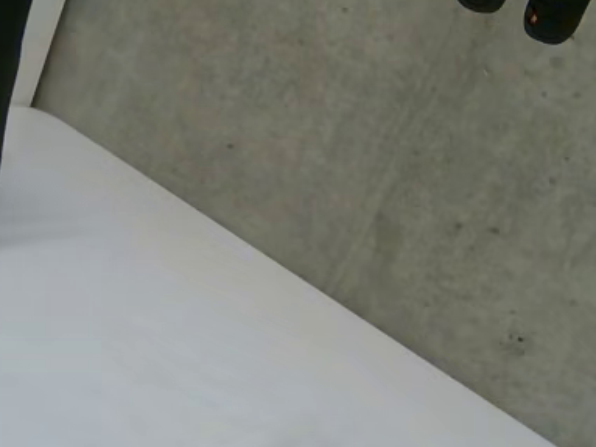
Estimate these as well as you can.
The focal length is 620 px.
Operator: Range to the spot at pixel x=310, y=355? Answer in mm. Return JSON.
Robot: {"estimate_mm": 608}
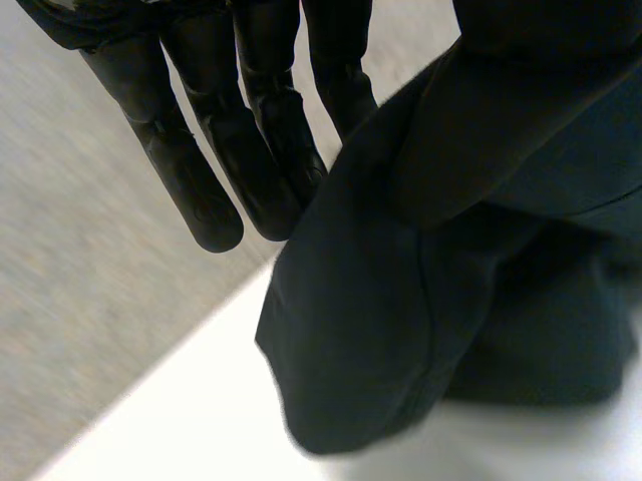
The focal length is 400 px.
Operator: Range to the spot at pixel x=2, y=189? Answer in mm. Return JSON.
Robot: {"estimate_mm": 484}
